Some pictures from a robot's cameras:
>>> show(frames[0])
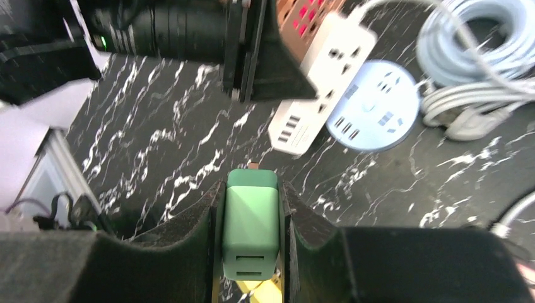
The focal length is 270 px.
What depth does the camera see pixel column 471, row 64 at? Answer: 0.272m
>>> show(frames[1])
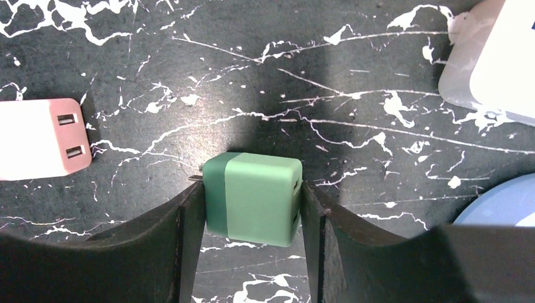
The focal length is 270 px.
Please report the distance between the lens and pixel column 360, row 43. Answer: 0.137m
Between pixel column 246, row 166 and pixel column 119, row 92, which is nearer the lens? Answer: Pixel column 246, row 166
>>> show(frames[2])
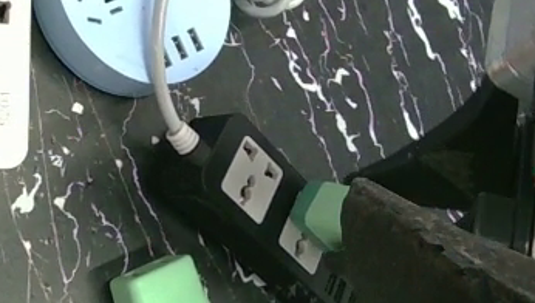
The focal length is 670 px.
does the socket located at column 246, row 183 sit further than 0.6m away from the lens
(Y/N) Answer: N
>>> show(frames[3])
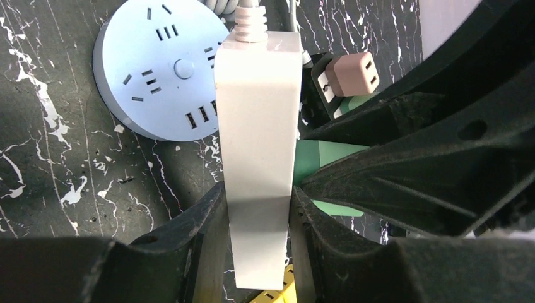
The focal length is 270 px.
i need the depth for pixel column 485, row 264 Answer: 0.031m
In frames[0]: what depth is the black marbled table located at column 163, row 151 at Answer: 0.507m
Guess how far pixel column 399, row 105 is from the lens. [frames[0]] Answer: 0.309m
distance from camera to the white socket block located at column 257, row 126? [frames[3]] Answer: 0.104m
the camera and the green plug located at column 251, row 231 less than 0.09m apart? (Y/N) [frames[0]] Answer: N
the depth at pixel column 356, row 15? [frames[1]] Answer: 0.134m
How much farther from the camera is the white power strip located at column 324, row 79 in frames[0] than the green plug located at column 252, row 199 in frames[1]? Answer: 0.152m
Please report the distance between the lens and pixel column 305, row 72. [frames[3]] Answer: 0.306m
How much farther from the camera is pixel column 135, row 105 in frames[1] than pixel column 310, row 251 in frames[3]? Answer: 0.076m
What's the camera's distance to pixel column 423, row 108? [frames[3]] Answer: 0.140m
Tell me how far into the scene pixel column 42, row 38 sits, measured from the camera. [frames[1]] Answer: 0.149m
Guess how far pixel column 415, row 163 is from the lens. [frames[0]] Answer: 0.322m
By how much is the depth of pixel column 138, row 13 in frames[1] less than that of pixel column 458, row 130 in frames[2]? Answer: 0.169m
